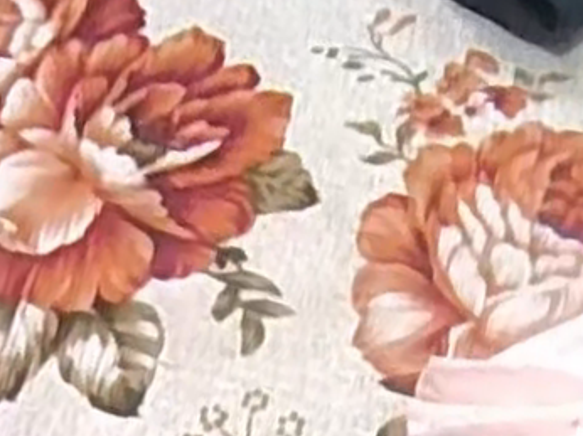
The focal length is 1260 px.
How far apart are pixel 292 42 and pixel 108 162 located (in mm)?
119

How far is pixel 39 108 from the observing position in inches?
26.63

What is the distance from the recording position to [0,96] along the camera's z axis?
688 millimetres

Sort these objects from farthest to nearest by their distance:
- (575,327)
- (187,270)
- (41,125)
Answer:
(41,125) > (187,270) > (575,327)

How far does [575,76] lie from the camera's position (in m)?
0.642

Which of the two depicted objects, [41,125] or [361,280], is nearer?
[361,280]

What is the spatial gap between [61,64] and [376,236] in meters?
0.211

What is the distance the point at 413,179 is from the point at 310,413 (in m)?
0.130

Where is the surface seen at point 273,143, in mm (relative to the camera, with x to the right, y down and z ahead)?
(-9, -38, 640)

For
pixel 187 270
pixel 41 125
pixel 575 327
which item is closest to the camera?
pixel 575 327

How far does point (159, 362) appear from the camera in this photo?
573 mm

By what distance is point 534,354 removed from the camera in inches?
20.67

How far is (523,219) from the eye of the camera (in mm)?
587

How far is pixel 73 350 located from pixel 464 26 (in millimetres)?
264

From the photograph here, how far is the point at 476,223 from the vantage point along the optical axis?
589 mm

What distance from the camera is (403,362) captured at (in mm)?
554

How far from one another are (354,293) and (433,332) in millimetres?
42

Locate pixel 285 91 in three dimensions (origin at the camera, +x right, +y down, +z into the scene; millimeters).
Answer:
(-3, -66, 662)

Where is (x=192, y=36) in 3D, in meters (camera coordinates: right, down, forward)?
(-0.054, -0.100, 0.693)

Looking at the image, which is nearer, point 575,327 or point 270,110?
point 575,327

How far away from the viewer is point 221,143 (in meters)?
0.645

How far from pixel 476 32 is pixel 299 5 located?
10.1 centimetres

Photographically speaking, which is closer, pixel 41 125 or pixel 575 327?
pixel 575 327
